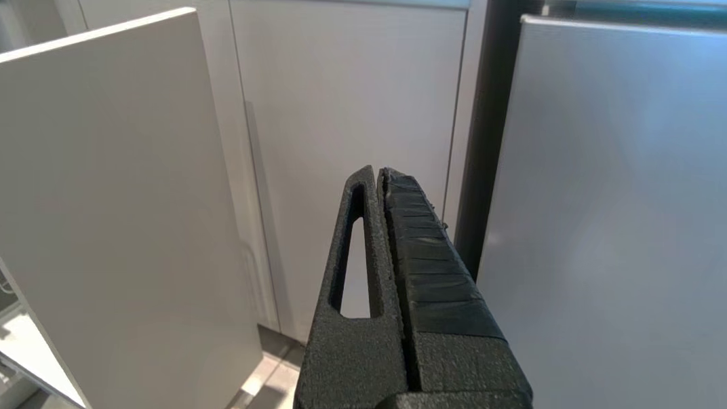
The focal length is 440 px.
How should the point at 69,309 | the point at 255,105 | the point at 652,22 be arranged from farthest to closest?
the point at 255,105, the point at 69,309, the point at 652,22

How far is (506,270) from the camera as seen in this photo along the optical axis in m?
0.479

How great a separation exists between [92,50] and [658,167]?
0.515 m

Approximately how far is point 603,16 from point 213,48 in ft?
1.554

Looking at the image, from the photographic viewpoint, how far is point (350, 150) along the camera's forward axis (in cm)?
58.1

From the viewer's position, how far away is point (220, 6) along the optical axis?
1.818 ft

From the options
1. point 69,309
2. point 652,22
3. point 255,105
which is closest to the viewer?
point 652,22

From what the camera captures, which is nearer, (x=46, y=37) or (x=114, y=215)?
(x=114, y=215)

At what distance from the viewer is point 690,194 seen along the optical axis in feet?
1.173

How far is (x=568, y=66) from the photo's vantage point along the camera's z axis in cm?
35.5

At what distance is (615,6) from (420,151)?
0.833ft

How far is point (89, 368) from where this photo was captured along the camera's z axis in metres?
0.496

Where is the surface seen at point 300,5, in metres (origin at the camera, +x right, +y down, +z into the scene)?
(-0.075, -0.236, 0.508)

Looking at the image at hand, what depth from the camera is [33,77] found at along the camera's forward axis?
362mm

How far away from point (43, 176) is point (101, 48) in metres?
0.135

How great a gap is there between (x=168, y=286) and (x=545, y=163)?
485 millimetres

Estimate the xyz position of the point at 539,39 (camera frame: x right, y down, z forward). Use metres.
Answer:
(0.143, -0.134, 0.356)

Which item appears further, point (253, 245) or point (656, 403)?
point (253, 245)

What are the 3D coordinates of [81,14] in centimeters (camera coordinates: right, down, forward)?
(-45.3, -30.5, 66.9)

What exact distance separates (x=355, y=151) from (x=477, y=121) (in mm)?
162

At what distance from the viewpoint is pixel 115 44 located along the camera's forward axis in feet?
1.382

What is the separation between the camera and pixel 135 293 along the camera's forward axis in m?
0.528

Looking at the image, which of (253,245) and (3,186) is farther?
(253,245)
